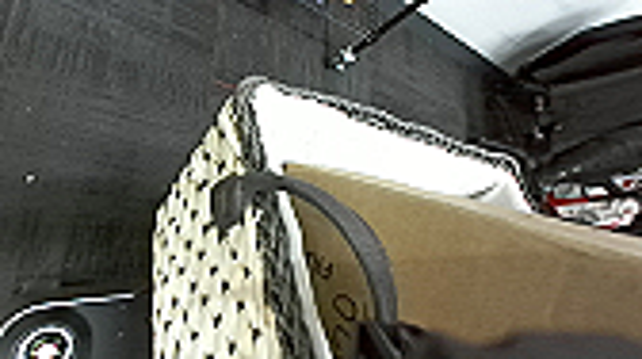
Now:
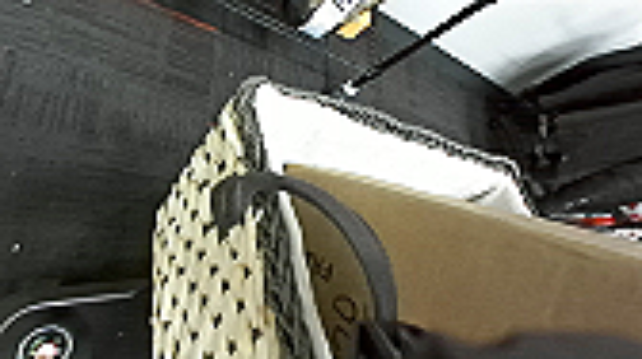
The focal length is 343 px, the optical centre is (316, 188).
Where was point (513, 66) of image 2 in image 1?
[510, 44]
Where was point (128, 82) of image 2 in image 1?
[135, 33]
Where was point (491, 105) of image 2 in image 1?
[487, 85]
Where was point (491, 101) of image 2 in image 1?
[487, 81]
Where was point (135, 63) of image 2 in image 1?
[141, 17]
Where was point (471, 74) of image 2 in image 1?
[468, 51]
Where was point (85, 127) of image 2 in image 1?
[96, 73]
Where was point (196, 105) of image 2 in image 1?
[201, 61]
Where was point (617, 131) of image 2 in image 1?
[609, 99]
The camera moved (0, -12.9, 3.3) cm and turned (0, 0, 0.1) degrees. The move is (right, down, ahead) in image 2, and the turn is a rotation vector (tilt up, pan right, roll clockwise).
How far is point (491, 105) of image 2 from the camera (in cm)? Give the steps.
Same point in image 1: (487, 85)
Lens distortion: small
Without the rotation = (487, 85) rotated by (0, 0, -0.1) degrees = (487, 85)
Disparity in y = 85 − 105 = -20 px
Pixels from centre = 85 − 188 = -103 px
Depth = (focal length × move down − pixels from centre × move ahead) / disparity = (343 × (-12.9) − (-103) × 3.3) / (-20) = (-4424.7 − (-339.9)) / (-20) = -4084.8 / (-20) = 204.2 cm
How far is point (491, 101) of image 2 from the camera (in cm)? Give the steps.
Same point in image 1: (487, 81)
Lens distortion: small
Without the rotation = (487, 81) rotated by (0, 0, -0.1) degrees = (487, 81)
Disparity in y = 81 − 101 = -20 px
Pixels from centre = 81 − 188 = -107 px
Depth = (focal length × move down − pixels from centre × move ahead) / disparity = (343 × (-12.9) − (-107) × 3.3) / (-20) = (-4424.7 − (-353.1)) / (-20) = -4071.6 / (-20) = 203.6 cm
